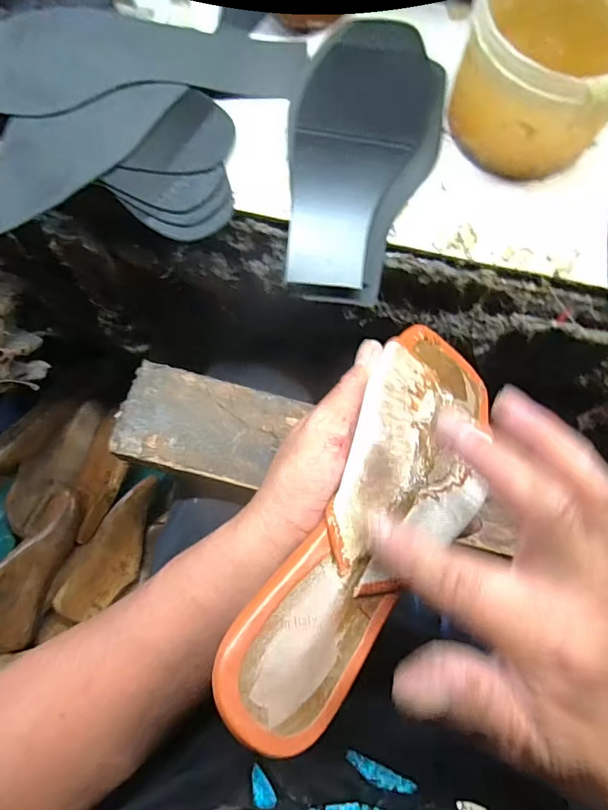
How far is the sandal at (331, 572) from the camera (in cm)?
24.0
